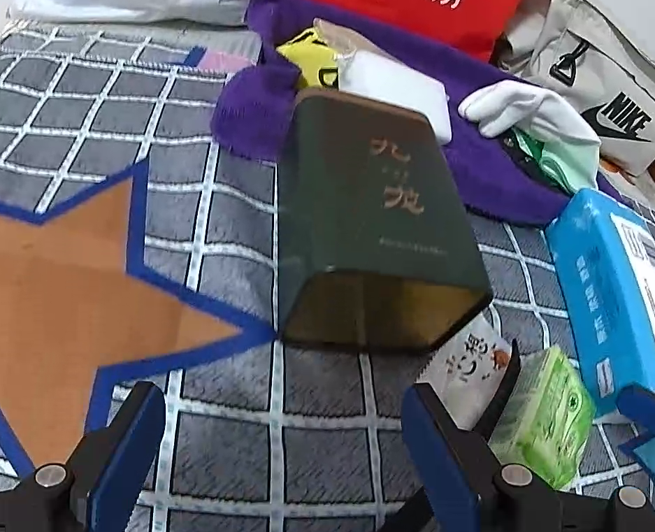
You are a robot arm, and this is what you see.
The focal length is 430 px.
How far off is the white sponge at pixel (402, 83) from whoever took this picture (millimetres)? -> The white sponge at pixel (402, 83) sits about 270 mm away.
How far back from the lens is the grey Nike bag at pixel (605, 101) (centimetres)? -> The grey Nike bag at pixel (605, 101) sits about 41.7 cm away.
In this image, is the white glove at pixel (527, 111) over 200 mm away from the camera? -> yes
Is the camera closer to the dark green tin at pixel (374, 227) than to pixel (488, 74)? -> yes
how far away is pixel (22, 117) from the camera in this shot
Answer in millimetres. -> I'd estimate 215 mm.
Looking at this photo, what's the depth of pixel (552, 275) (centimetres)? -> 28.8 cm from the camera.
